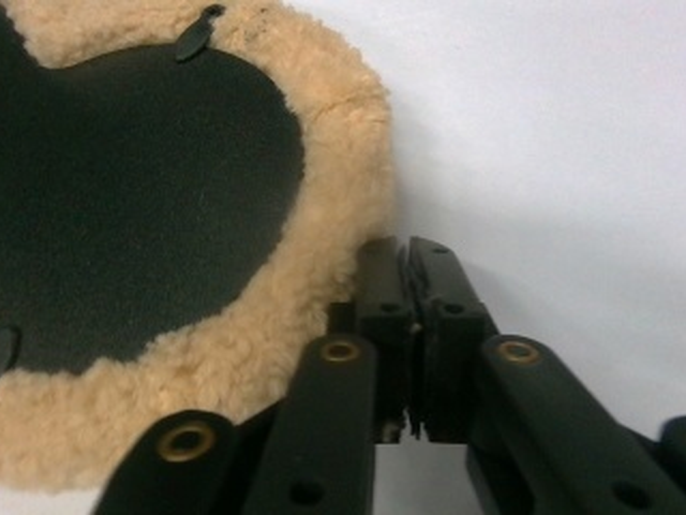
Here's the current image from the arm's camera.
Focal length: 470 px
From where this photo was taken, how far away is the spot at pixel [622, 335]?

11 centimetres

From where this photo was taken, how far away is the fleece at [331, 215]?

9 centimetres

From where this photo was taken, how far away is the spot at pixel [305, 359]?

7 centimetres

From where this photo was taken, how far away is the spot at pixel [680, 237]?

12 centimetres

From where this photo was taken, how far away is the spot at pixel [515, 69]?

15 centimetres

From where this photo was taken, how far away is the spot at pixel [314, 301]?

9 centimetres

